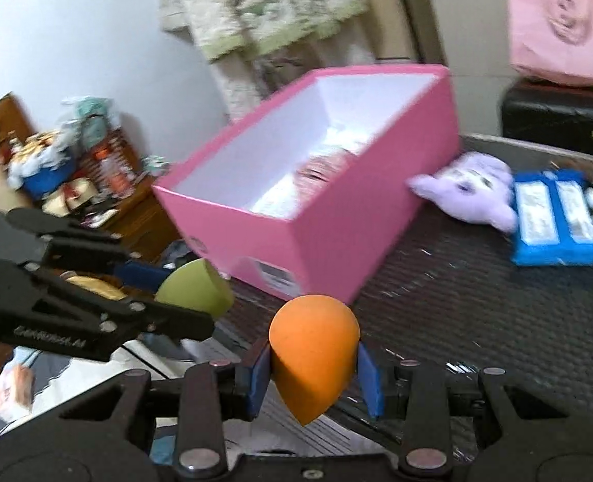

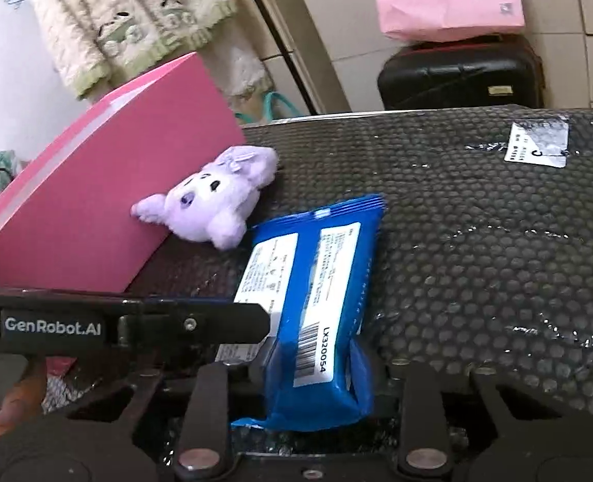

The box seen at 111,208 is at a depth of 274 mm.
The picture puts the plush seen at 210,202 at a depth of 260 mm.
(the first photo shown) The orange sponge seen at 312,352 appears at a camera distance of 121 mm.
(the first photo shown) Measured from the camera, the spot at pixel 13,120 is 1070 mm away.
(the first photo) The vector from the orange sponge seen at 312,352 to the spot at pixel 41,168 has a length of 1273 mm.
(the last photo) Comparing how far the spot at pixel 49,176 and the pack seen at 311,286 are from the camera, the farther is the spot at pixel 49,176.
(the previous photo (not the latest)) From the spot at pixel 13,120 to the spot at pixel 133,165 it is 529 mm.
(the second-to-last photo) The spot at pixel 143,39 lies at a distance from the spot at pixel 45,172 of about 696 mm.
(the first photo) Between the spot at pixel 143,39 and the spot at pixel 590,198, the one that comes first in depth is the spot at pixel 590,198.
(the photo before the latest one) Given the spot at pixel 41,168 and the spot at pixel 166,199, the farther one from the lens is the spot at pixel 41,168.
